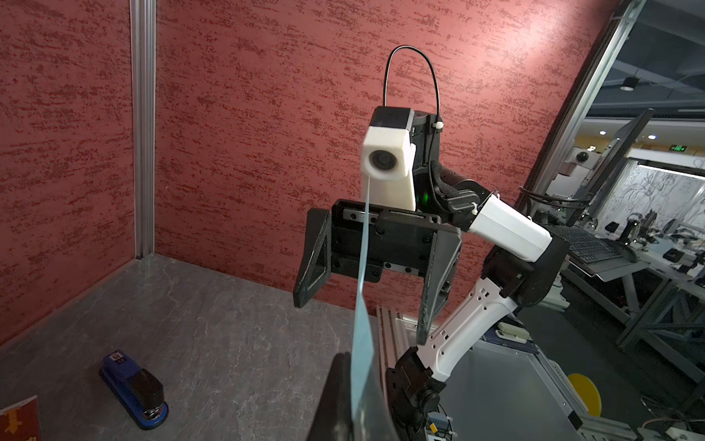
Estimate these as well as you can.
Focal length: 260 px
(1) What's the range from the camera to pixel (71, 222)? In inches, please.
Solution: about 22.1 in
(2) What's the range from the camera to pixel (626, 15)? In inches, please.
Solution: about 21.8 in
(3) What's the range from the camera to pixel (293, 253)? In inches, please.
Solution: about 31.7 in
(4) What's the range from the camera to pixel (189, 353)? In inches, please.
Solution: about 22.0 in
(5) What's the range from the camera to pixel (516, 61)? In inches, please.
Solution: about 24.4 in
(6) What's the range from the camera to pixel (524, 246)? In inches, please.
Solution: about 15.8 in
